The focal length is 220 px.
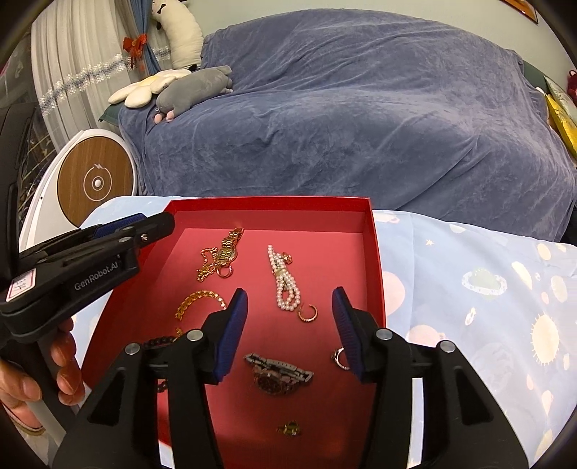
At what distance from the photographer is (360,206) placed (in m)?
0.216

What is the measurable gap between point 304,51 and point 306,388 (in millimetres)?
1183

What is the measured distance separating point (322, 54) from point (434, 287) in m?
1.052

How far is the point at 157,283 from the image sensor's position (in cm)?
22.4

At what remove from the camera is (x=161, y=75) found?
2.810 ft

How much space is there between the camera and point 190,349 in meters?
0.066

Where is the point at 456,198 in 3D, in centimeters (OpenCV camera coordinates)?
(53.3, -11.2, 55.2)

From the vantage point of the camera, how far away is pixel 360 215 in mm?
224

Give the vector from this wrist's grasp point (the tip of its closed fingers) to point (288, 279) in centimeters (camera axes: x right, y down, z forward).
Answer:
(-0.1, 0.4, 6.9)

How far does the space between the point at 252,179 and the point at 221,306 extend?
67.0cm

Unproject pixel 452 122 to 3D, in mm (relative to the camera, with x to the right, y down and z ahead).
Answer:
(521, -356, 493)

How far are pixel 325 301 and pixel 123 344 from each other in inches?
8.45

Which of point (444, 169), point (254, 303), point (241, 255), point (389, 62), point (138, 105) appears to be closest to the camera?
point (254, 303)

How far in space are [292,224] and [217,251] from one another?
0.302ft

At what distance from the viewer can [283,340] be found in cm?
17.0

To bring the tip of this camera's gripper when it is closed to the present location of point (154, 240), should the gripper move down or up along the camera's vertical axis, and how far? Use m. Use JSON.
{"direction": "up", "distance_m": 0.032}

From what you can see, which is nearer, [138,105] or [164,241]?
[164,241]

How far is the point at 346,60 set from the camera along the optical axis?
0.735m

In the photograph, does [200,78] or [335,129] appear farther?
[200,78]

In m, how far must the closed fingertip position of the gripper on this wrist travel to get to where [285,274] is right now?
0.073

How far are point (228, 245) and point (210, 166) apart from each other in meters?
0.692

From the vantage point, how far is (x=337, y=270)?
21.2 cm

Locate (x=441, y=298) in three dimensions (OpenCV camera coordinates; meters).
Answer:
(0.144, 0.060, 0.166)

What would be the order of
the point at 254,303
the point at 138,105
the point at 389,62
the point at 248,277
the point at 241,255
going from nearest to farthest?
the point at 254,303 → the point at 248,277 → the point at 241,255 → the point at 389,62 → the point at 138,105

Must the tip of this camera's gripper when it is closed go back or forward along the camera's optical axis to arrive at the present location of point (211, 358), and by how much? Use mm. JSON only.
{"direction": "back", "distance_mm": 63}

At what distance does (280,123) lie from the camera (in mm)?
656

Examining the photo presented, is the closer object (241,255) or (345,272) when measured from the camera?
(345,272)
